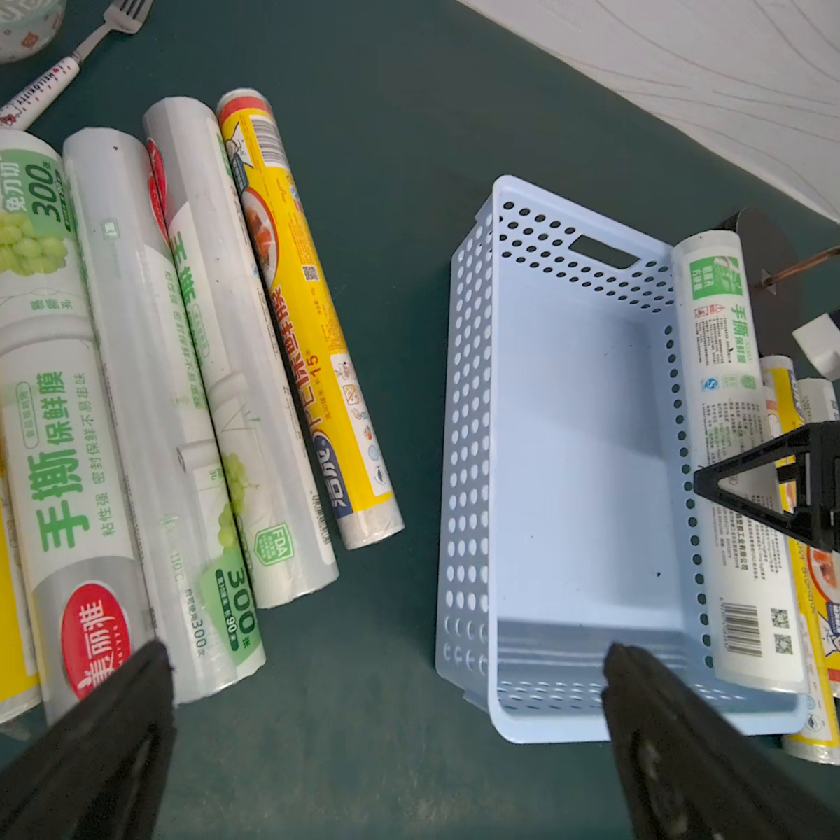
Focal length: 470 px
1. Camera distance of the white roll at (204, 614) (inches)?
approx. 8.9 inches
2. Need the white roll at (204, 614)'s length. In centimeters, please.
approx. 29.5 centimeters
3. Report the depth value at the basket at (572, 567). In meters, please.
approx. 0.370 meters
